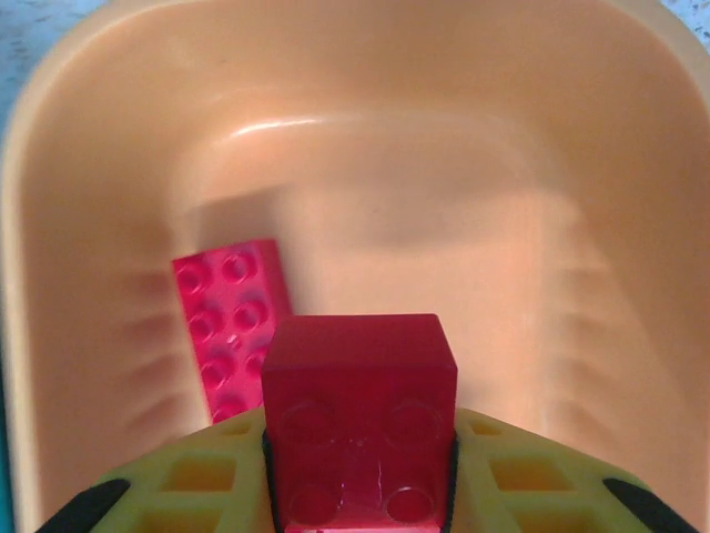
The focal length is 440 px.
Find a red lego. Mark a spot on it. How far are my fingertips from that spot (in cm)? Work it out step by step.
Where the fingertips would meet: pixel (363, 432), depth ≈ 9.3 cm
Red lego: pixel (361, 388), depth ≈ 7.1 cm
Ahead = object depth - fingertip depth = 7.1 - 9.3 = -2.2 cm
Right of the fingertips ≈ -0.1 cm
Down from the fingertips ≈ -1.5 cm
Straight-line distance = √(ahead² + right² + down²) = √((-2.2)² + (-0.1)² + (-1.5)²) = 2.7 cm
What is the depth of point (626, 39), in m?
0.093
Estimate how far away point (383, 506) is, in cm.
7.6
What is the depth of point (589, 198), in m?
0.133
